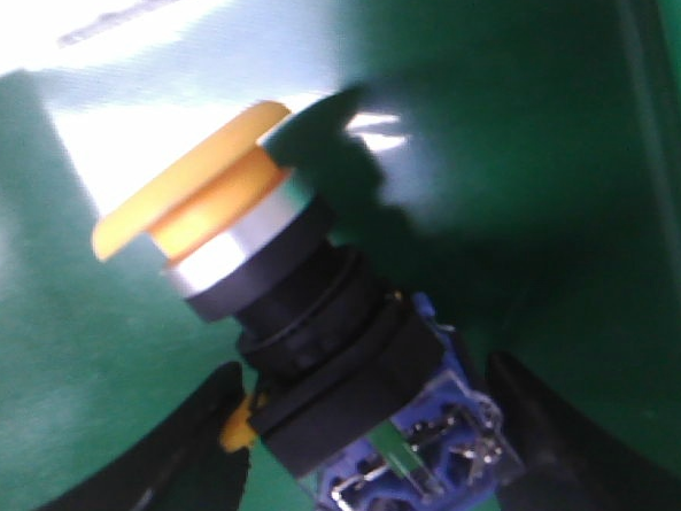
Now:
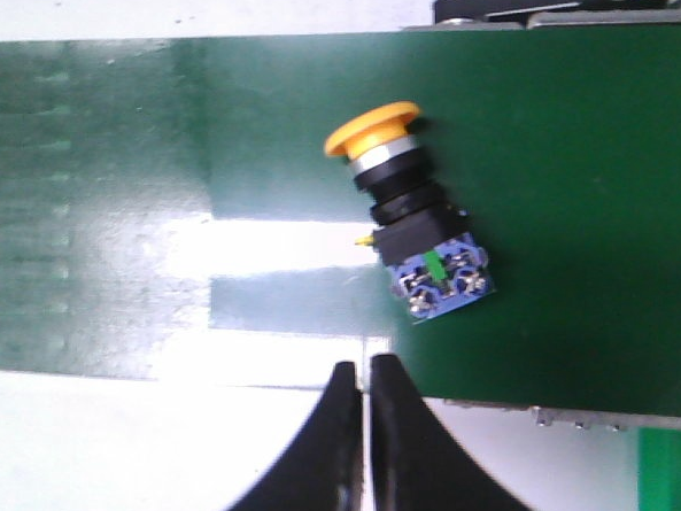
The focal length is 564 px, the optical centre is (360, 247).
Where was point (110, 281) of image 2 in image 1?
out of view
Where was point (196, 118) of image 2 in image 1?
out of view
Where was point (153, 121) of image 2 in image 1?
out of view
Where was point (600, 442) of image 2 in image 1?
hidden
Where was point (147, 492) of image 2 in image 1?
out of view
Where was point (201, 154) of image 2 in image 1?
out of view
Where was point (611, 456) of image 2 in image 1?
hidden
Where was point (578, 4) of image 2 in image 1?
out of view
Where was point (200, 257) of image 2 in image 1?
out of view
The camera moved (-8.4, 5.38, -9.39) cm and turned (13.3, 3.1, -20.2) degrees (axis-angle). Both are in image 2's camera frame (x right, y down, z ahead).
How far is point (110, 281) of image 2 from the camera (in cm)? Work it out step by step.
In image 1: out of view, so can't triangulate
Estimated depth ≈ 23.9 cm
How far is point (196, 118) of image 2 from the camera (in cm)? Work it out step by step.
In image 1: out of view, so can't triangulate
Estimated depth ≈ 23.6 cm
